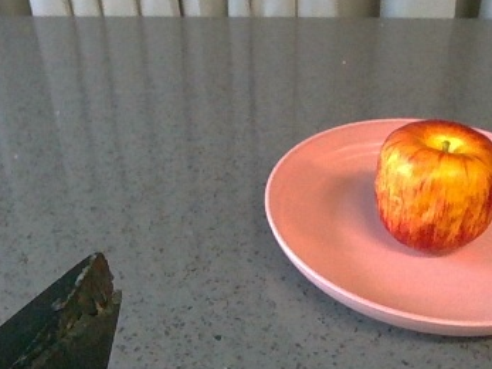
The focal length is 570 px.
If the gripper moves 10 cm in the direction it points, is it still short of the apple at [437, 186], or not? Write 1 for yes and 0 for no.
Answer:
1
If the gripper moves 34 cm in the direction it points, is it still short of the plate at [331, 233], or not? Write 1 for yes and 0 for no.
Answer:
0
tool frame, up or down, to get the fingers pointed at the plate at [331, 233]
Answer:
down
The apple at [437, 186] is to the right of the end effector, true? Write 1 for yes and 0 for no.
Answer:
1
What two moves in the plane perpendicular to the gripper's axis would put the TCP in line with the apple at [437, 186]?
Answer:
right: 6.7 cm, then down: 9.5 cm
